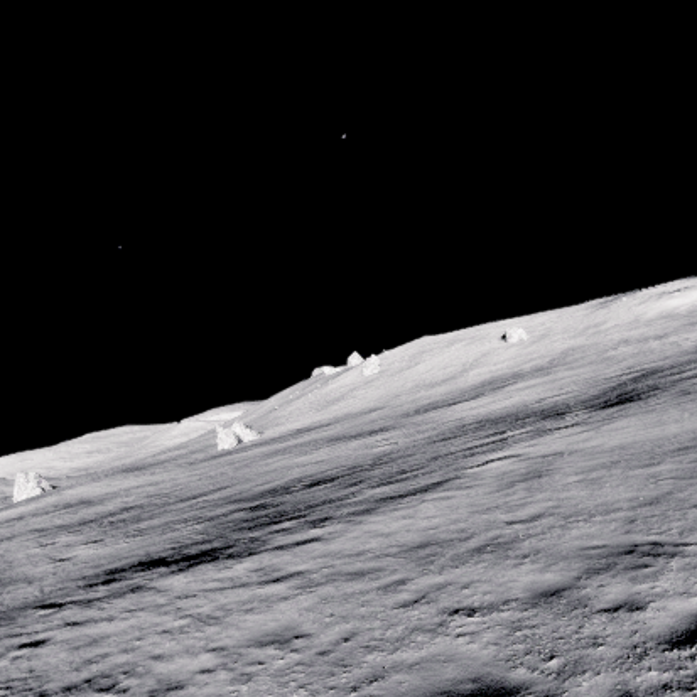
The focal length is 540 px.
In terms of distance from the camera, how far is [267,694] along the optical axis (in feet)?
25.2

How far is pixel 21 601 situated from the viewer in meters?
17.5

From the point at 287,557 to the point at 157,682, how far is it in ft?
18.2

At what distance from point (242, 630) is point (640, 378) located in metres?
30.3

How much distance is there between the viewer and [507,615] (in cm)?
809

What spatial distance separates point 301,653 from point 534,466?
35.0 ft

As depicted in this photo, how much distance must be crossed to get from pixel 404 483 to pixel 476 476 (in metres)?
3.15

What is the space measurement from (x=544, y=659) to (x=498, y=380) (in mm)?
54354

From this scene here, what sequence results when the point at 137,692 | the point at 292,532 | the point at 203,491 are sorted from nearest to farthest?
the point at 137,692 < the point at 292,532 < the point at 203,491

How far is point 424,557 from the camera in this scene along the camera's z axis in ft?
37.6

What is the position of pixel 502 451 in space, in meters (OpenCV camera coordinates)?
(5.77, 3.79, 21.32)

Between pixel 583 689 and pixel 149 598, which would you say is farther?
pixel 149 598

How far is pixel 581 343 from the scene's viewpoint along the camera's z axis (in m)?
68.7

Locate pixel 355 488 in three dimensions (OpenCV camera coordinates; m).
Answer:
(0.21, 5.35, 21.92)

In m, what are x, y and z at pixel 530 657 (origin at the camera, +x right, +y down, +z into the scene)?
(2.11, 3.56, 6.89)

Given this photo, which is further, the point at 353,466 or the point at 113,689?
the point at 353,466

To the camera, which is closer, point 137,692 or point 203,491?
point 137,692

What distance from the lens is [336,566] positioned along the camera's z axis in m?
12.5

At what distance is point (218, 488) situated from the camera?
35.9 m

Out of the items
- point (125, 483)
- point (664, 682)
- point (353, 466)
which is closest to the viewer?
point (664, 682)

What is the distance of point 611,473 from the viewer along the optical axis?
1399 cm

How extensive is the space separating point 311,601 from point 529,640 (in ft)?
15.3

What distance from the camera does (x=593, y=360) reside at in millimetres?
53482
